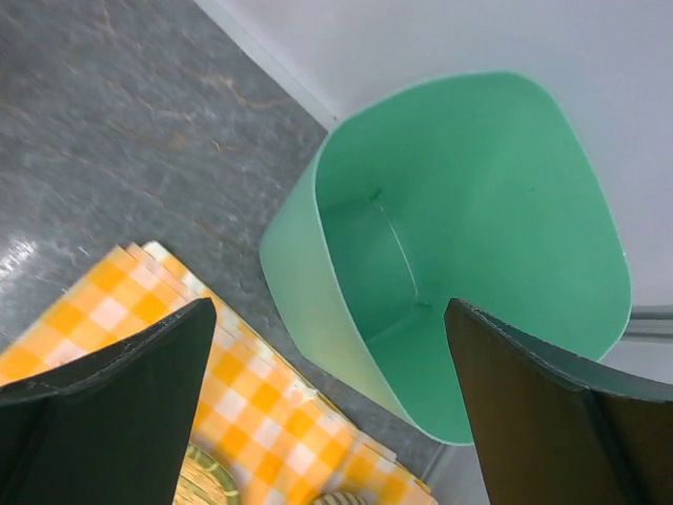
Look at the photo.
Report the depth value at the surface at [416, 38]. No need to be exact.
~15in.
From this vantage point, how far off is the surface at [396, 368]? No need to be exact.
~15in.
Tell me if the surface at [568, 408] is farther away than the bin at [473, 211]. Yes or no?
No.
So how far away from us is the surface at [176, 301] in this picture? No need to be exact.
~17in.
